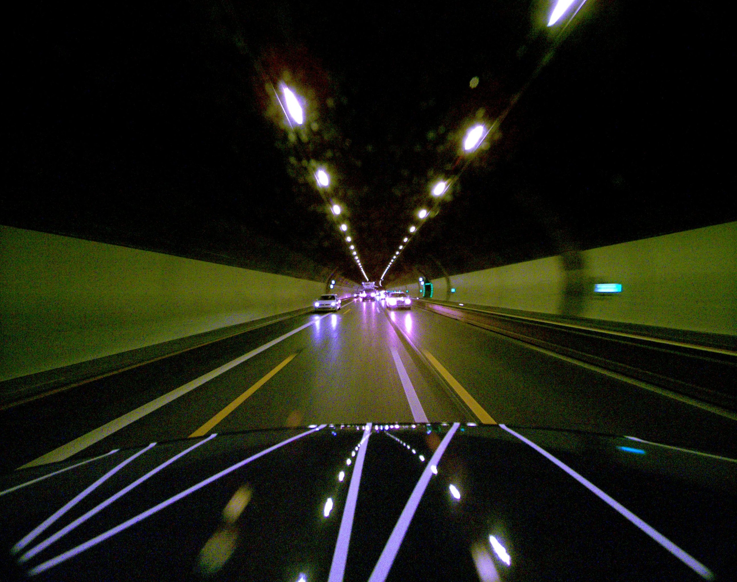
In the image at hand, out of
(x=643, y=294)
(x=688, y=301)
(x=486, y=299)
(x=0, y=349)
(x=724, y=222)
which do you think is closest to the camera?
(x=0, y=349)

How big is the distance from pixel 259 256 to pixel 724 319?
59.9 feet

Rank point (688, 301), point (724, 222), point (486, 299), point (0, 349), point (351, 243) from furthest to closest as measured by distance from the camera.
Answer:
point (351, 243)
point (486, 299)
point (688, 301)
point (724, 222)
point (0, 349)

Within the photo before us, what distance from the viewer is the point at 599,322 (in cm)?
1025

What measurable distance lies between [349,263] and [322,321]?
3124 centimetres

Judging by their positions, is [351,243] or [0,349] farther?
[351,243]

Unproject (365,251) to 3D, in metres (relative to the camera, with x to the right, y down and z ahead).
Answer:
(-0.64, -6.58, 40.54)

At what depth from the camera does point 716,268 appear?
716 cm

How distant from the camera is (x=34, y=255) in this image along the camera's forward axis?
5.48 m

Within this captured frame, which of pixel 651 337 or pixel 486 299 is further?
pixel 486 299

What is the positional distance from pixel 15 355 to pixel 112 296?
2376mm

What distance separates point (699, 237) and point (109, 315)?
16.7 m

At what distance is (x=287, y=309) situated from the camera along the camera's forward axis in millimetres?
21601

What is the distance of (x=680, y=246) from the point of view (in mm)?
7884

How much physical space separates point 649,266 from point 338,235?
67.7 ft

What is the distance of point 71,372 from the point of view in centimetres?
593

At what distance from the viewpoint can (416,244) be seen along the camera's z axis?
31274 millimetres

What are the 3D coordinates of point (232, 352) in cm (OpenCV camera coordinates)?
(-409, 173, 770)

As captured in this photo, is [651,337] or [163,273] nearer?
[651,337]

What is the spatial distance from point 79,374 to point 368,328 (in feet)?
27.8

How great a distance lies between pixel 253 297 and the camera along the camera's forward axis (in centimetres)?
1583

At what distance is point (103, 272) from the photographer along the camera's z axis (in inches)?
273

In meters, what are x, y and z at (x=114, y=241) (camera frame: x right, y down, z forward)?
(-6.92, -1.40, 7.02)
